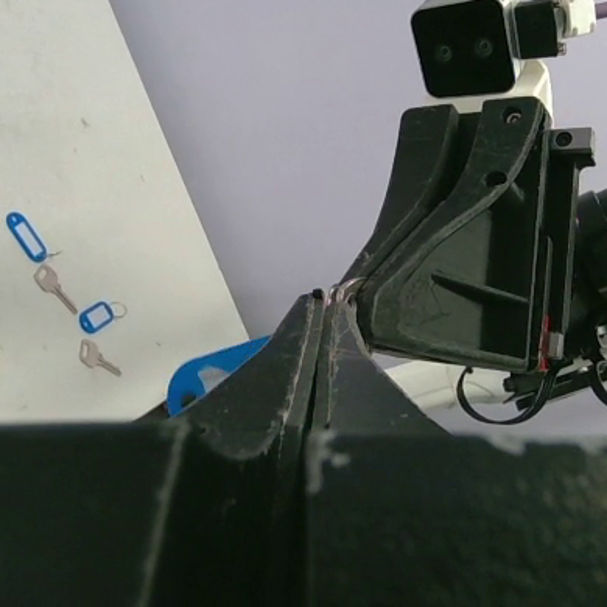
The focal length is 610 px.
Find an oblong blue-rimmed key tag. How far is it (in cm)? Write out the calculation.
Location: (17, 224)
Opposite edges: (10, 214), (44, 261)
Size in pixels = sqrt((44 - 10)^2 + (261 - 214)^2) = 58 px
True size: about 4.9 cm
Distance from the camera = focal length * true size / size in pixels = 610 * 4.9 / 58 = 51.5 cm
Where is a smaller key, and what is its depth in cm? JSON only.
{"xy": [91, 357], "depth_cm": 54.9}
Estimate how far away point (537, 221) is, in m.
0.222
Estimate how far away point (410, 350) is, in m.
0.172
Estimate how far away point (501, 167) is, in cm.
21.3
